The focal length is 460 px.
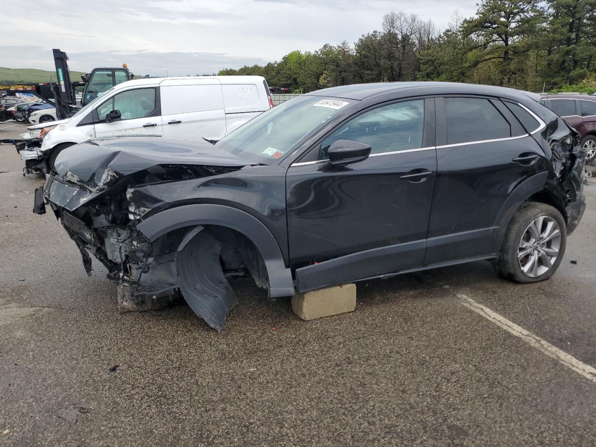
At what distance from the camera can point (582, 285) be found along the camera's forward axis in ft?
14.5

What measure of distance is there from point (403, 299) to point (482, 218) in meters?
0.96

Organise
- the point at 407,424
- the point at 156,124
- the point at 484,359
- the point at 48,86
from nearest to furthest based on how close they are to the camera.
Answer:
the point at 407,424 → the point at 484,359 → the point at 156,124 → the point at 48,86

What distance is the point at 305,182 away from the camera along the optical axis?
3.33 meters

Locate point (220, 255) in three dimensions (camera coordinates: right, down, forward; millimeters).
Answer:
(-598, 248, 3591)

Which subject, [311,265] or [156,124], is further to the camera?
[156,124]

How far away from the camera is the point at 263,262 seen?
11.0 ft

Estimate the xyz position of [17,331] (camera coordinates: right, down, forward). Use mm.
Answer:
(-2106, 812, 3490)

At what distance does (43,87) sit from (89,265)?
15716mm

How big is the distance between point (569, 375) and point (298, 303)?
191 cm

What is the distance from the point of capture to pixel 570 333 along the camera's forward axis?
11.5 feet

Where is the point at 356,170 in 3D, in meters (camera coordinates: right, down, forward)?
(0.43, -0.39, 3.44)

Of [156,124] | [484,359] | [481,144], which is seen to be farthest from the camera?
[156,124]

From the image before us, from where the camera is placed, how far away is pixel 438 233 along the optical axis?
3.81 m

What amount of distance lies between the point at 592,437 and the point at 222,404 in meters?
2.01

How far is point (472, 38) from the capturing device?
158ft

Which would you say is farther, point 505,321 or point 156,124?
point 156,124

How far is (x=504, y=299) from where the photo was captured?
161 inches

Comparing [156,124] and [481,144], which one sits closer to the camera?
[481,144]

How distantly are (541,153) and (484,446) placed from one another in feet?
9.03

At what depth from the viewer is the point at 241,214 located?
10.5ft

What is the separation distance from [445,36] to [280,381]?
5878 centimetres

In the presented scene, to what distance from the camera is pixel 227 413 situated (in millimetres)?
2617
